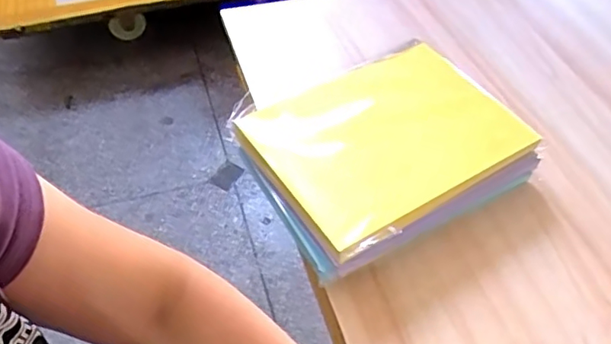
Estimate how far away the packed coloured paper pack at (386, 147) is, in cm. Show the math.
Edge pixels: (300, 251), (533, 129)
Real span ≈ 31.3 cm
Span in the image = √((533 − 300)² + (251 − 129)²) = 263 px
Focal length ≈ 560 px
Depth = focal length × real span / span in the image = 560 × 31.3 / 263 = 66.6 cm
